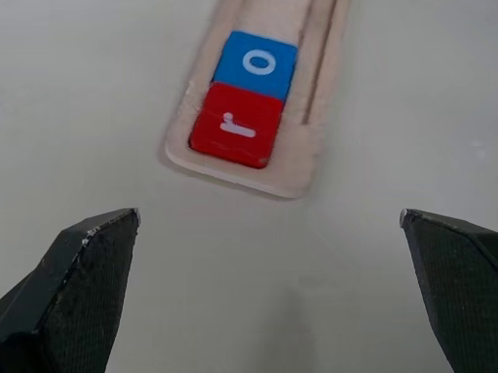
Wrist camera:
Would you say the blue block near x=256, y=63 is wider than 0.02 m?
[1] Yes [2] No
1
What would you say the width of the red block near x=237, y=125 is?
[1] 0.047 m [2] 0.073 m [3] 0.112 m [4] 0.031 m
4
